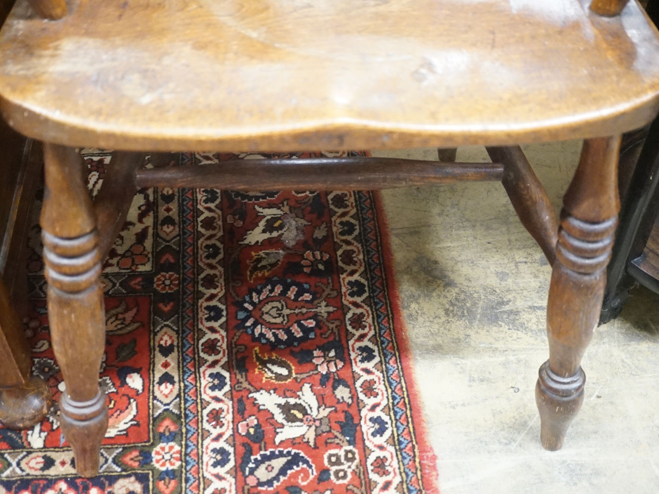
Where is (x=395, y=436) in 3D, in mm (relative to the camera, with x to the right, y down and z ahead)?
(91, 260, 1046)

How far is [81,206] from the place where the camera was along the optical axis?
774mm

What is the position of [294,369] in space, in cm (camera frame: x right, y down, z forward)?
(-5, 18, 113)

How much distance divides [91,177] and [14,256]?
37 centimetres

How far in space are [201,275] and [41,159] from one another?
0.35m

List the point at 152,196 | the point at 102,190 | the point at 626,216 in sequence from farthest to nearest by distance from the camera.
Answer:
the point at 152,196, the point at 626,216, the point at 102,190

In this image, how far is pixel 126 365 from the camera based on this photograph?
1131mm

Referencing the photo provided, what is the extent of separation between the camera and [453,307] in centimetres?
123

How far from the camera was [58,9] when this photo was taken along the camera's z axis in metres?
0.75

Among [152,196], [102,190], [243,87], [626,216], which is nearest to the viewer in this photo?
[243,87]

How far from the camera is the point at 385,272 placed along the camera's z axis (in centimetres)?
128

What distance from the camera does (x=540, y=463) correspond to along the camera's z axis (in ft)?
3.39

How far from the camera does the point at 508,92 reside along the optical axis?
69cm

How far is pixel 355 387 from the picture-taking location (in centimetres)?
111

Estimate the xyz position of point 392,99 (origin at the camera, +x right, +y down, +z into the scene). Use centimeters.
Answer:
(6, -13, 67)

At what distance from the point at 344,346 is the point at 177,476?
12.4 inches

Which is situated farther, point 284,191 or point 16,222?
point 284,191

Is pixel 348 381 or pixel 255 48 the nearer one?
pixel 255 48

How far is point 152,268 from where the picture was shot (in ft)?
4.19

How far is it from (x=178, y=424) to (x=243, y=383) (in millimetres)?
110

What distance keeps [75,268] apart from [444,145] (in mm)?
403

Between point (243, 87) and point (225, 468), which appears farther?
point (225, 468)

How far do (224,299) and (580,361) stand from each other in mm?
557
